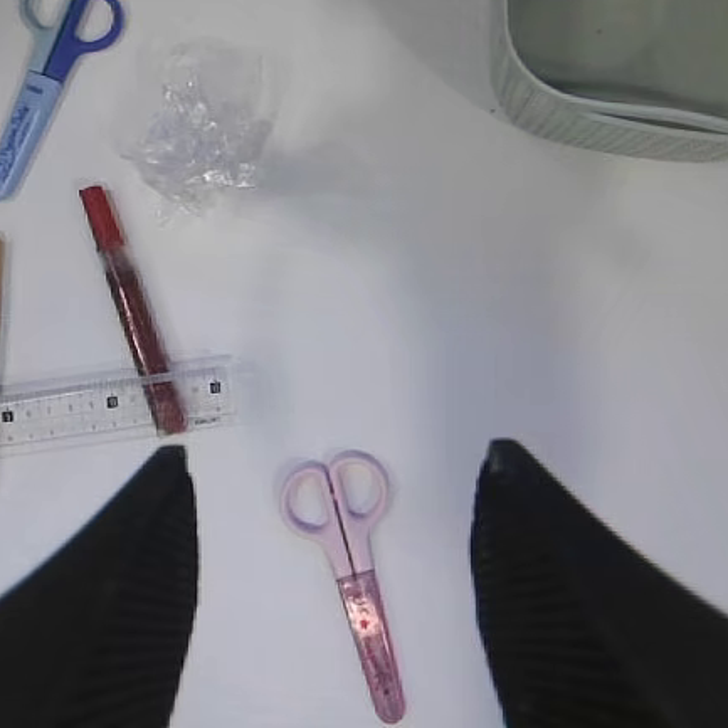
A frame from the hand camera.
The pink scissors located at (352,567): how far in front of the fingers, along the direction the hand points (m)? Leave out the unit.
0.204
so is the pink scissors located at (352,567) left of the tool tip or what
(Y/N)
N
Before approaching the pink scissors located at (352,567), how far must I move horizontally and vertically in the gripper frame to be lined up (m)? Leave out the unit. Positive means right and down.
0.014, 0.208
